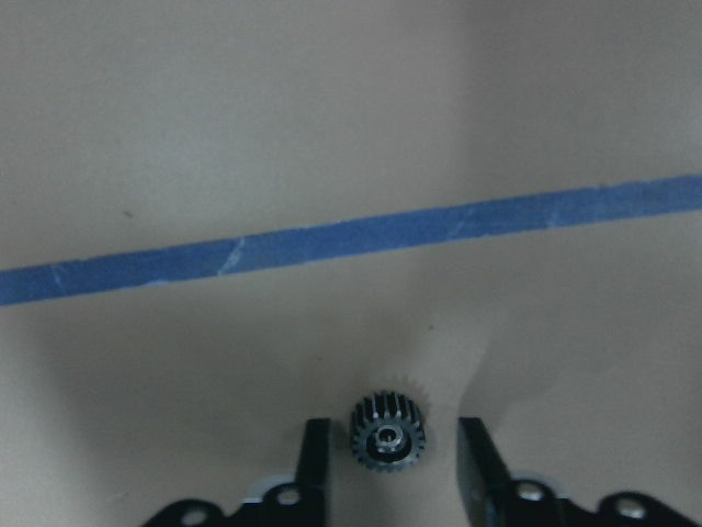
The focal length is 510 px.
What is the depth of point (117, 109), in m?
0.125
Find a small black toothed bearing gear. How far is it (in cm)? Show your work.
Position in the image: (388, 438)
Edge pixels: (387, 392), (387, 471)
Apparent size = 471 − 392 = 79 px
Physical size ≈ 2.4 cm
Depth = focal length × physical size ÷ apparent size = 510 × 2.4 ÷ 79 = 15.5 cm
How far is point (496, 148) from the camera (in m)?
0.131
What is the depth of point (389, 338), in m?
0.147
